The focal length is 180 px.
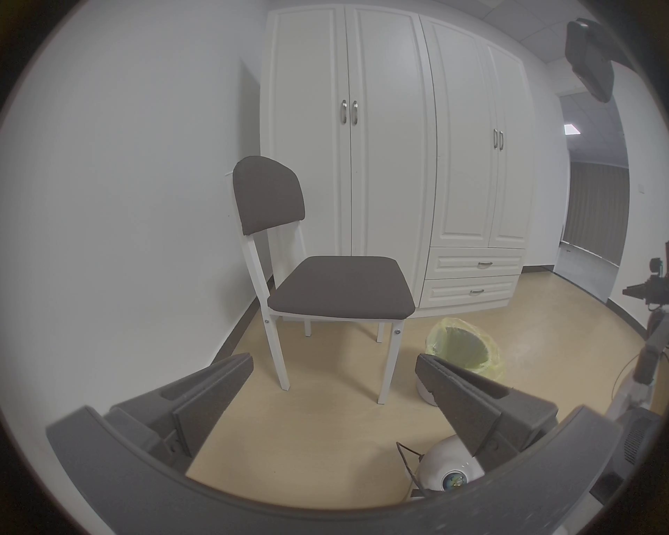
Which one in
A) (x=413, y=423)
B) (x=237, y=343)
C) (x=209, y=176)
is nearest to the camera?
(x=413, y=423)

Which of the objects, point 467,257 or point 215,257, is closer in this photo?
point 215,257

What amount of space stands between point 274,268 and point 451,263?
0.938 meters

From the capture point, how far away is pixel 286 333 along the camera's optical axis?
36.83 inches

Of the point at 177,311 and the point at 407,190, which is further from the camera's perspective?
the point at 407,190

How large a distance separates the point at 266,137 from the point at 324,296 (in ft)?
2.371

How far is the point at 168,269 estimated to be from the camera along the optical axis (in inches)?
18.24

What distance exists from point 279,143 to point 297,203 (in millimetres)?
318

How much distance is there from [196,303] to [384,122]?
1.067 metres

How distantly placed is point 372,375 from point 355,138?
0.997 m

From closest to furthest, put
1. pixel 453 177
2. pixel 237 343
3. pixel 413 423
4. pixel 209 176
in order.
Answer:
pixel 413 423 < pixel 209 176 < pixel 453 177 < pixel 237 343

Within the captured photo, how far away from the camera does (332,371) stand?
27.88 inches

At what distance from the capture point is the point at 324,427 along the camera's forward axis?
48.0cm

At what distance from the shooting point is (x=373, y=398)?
1.893ft

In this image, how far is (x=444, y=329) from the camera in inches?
22.79

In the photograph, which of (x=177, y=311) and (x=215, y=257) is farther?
(x=215, y=257)

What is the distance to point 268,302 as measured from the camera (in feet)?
1.517

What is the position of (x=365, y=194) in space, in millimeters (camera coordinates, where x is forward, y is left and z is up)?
(754, -142, 326)

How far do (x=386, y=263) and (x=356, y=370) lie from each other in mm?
467

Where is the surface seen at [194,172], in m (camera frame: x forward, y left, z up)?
(0.549, 0.546, 0.375)

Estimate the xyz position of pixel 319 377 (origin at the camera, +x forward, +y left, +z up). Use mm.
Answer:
(678, 56, -452)

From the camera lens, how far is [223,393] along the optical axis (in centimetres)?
6.3

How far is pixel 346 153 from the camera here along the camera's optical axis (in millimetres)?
687
